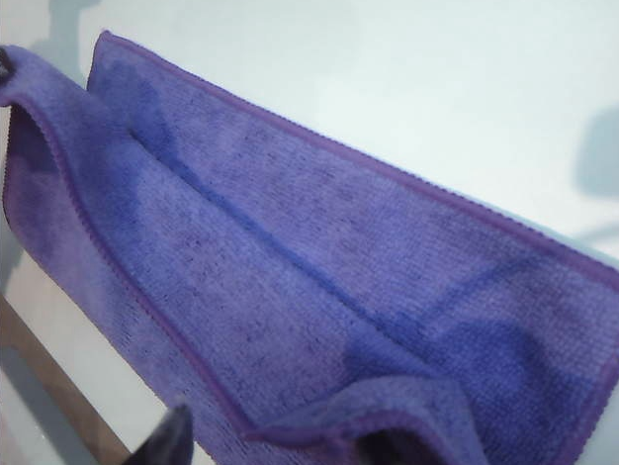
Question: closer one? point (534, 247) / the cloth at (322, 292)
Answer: point (534, 247)

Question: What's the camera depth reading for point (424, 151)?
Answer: 6.1 inches

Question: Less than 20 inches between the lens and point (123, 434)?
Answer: yes

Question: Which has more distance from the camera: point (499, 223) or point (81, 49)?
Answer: point (81, 49)

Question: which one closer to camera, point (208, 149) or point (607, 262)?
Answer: point (607, 262)

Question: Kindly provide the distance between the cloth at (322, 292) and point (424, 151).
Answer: 2.4 inches

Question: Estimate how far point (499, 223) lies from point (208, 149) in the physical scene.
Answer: 5.4 inches

